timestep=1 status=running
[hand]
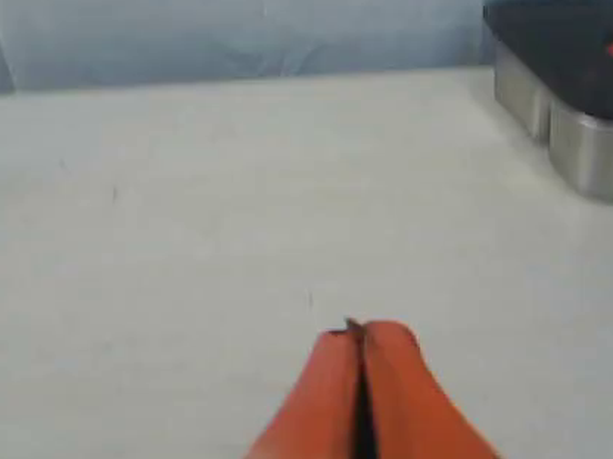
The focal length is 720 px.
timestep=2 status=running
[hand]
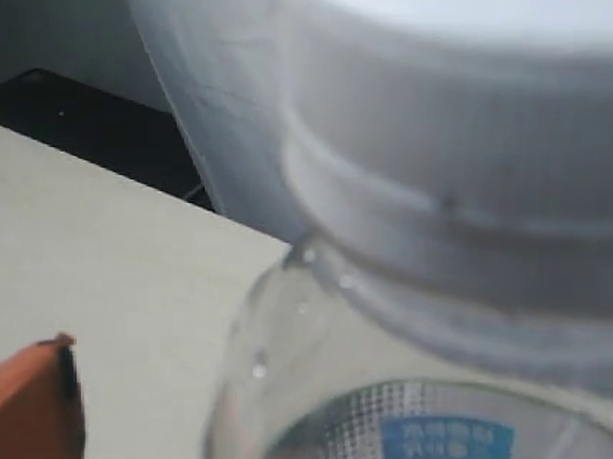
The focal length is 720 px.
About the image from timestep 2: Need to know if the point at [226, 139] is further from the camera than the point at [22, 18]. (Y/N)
N.
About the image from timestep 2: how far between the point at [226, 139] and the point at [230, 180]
The point at [226, 139] and the point at [230, 180] sit about 3.9 cm from each other.
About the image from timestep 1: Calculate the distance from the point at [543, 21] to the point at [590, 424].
The direct distance between the point at [543, 21] and the point at [590, 424] works out to 37.1 cm.
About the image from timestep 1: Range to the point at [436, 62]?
The point at [436, 62] lies at roughly 73.7 cm from the camera.
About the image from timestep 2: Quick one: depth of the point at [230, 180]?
Looking through the camera, the point at [230, 180] is about 53.5 cm away.
